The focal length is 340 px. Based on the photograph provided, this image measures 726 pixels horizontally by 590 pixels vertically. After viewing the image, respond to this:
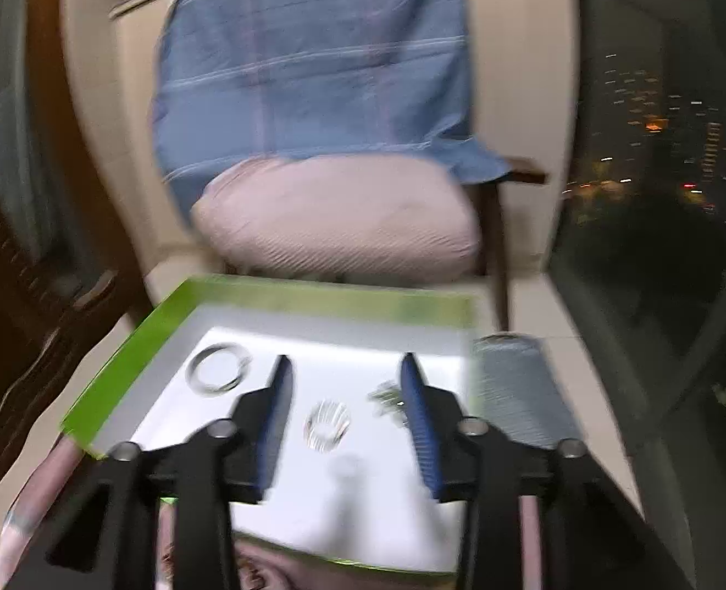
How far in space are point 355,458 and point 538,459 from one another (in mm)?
182

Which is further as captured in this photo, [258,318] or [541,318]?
[541,318]

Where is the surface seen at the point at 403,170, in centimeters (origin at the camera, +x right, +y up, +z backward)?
(6.8, 20.6, -53.4)

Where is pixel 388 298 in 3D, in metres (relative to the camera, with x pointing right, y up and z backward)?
(0.020, -0.003, -0.271)

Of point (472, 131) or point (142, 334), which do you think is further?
point (472, 131)

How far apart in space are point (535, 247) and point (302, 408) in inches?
43.44

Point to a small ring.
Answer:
(326, 424)

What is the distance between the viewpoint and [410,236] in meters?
0.354

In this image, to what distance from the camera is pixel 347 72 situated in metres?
0.782

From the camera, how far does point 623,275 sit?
0.705 m

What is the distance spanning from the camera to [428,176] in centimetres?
51.5

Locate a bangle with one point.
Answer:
(217, 368)

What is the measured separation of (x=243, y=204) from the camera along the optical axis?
42.8 centimetres

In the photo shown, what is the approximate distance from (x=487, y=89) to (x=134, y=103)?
1.192m

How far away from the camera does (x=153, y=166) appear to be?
1013mm

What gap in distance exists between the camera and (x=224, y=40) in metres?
0.710

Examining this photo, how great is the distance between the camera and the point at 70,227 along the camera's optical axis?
0.242m

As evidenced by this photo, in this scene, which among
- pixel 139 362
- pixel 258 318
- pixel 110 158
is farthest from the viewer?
pixel 110 158

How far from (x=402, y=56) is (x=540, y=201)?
641 mm
